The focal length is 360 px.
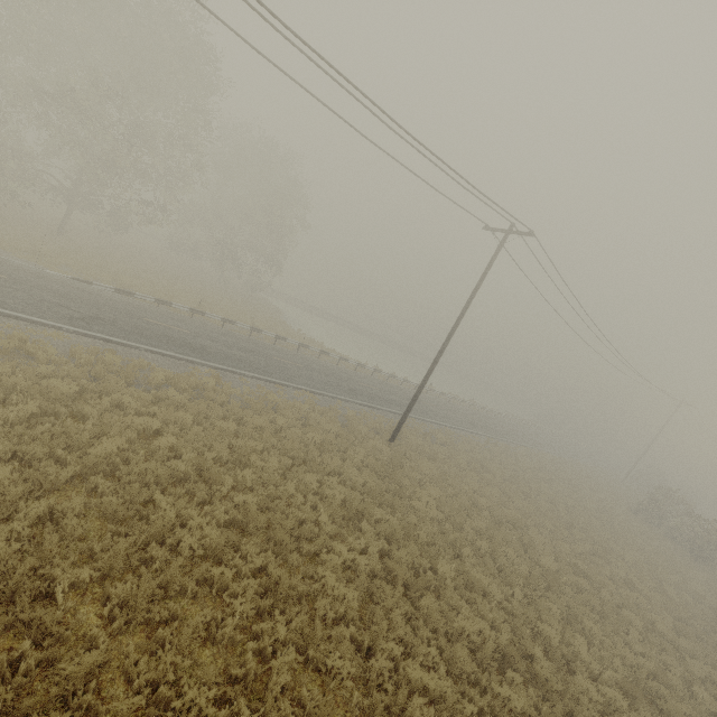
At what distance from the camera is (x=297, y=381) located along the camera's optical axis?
2080 centimetres

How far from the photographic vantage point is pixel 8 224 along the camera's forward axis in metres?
23.1

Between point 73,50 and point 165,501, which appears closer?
point 165,501

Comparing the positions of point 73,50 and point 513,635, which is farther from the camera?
point 73,50

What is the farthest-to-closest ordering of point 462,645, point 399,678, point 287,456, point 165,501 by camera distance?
point 287,456 > point 462,645 > point 165,501 > point 399,678

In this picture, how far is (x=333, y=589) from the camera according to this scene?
8492 mm

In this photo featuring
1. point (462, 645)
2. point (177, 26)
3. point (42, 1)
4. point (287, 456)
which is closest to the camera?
point (462, 645)

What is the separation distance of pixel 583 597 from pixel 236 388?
50.8ft

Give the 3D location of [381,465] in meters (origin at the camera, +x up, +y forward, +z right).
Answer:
(-4.45, 14.90, 0.95)

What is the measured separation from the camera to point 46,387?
949 centimetres

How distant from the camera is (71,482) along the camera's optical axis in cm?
786

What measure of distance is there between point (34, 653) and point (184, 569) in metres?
2.26

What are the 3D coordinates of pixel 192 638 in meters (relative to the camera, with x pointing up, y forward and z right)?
(-4.74, 6.07, -2.82)

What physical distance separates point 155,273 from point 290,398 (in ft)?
63.5

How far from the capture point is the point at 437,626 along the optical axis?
28.1 feet

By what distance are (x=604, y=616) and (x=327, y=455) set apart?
37.2ft

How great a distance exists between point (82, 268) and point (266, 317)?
15828mm

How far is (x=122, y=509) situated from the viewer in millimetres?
7113

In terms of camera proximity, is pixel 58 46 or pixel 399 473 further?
pixel 58 46

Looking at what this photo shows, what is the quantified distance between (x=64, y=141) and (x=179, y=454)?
73.6ft

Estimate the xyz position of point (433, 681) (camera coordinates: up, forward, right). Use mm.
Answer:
(-6086, 6750, 1403)
